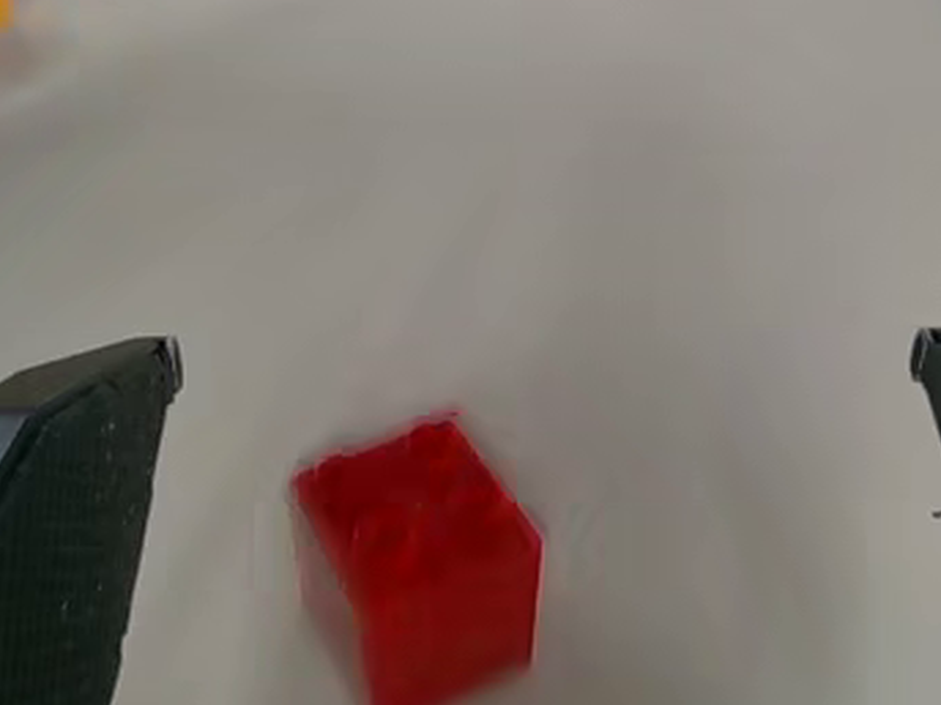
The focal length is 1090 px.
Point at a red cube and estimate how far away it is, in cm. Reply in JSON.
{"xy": [417, 545], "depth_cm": 16.5}
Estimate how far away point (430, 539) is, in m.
0.166
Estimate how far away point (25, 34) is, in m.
0.374
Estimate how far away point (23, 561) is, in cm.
6.9
